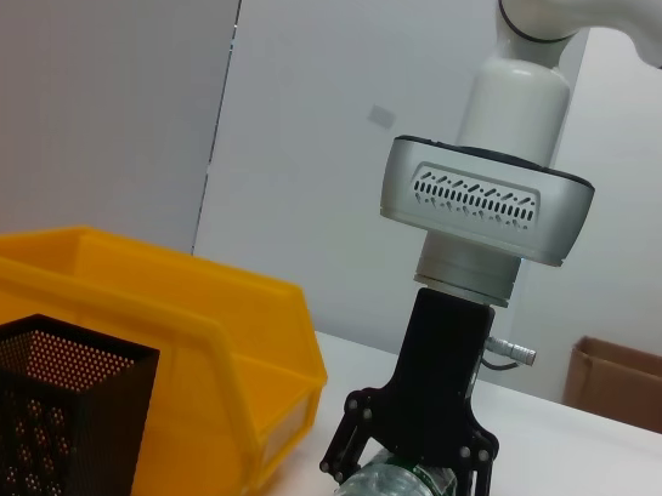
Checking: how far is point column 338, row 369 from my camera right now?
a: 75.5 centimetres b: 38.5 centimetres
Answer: a
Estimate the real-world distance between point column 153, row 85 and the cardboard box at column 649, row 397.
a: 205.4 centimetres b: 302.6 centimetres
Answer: a
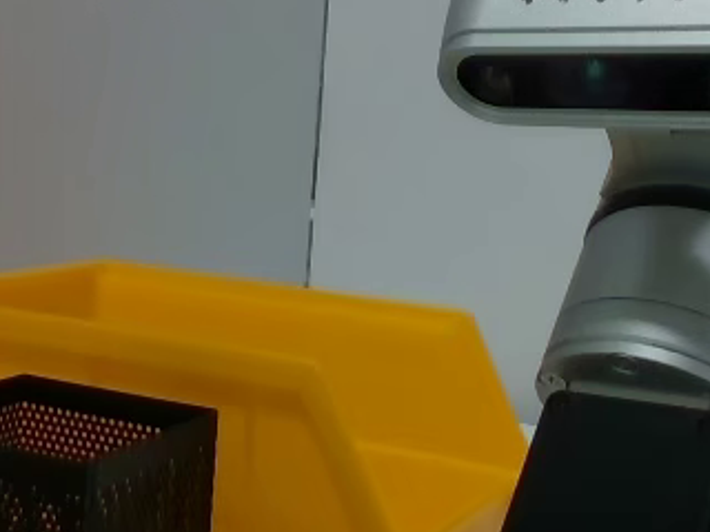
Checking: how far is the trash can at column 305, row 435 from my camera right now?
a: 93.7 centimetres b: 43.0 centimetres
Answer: b
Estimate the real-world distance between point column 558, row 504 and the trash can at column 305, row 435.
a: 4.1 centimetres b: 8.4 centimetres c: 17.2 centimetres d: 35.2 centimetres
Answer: c
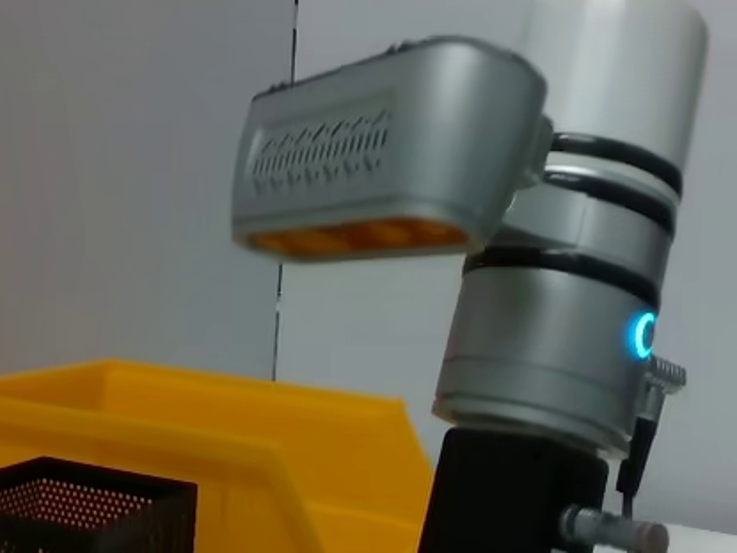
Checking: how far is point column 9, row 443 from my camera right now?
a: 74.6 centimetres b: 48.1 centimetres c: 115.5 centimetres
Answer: b
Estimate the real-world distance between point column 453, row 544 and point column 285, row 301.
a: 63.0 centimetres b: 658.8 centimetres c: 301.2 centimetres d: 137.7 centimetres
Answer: a
